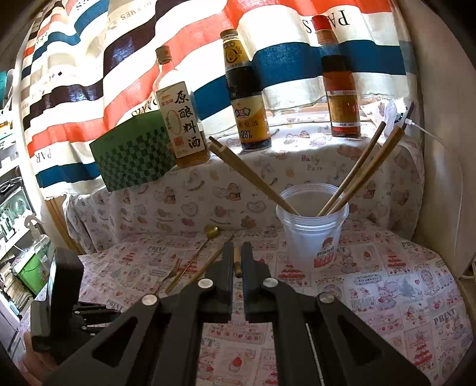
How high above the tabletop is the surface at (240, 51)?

It's 33.8 cm up.

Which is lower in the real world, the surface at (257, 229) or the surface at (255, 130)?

It's the surface at (257, 229).

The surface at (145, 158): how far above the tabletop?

Its height is 18.9 cm.

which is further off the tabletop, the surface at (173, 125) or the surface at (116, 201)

It's the surface at (173, 125).

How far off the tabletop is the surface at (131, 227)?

Its height is 2.6 cm.

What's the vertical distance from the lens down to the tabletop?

The camera is at 21.7 cm.

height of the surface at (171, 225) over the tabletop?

Its height is 2.7 cm.

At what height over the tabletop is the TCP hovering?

The tips are 12.8 cm up.

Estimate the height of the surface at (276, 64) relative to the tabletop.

It's 28.9 cm up.

